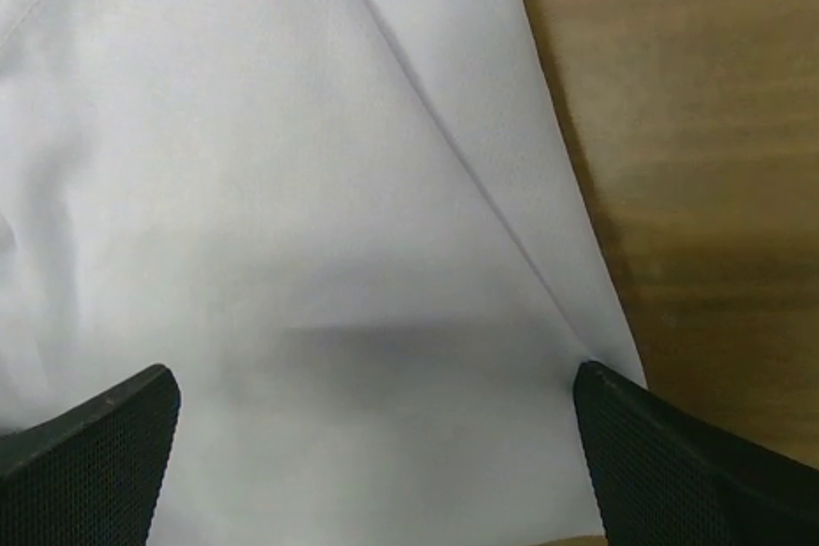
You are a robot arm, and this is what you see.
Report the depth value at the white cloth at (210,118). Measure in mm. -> 162
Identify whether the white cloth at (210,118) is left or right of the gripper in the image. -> left
